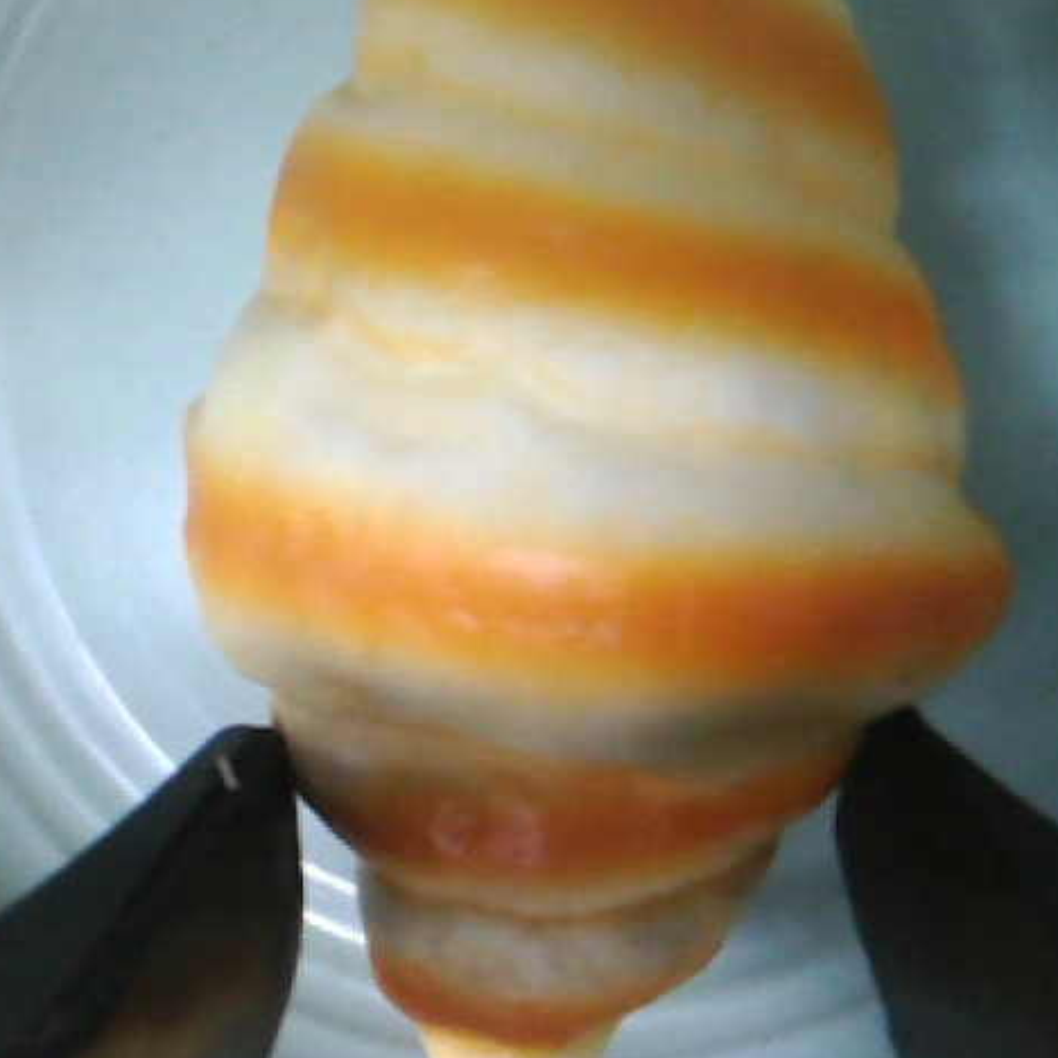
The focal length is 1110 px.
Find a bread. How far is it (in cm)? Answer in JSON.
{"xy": [582, 523], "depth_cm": 8.3}
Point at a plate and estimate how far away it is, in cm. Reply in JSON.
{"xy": [55, 152], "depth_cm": 14.1}
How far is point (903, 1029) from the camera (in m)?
0.101
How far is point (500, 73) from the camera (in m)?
0.089
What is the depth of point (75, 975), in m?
0.072
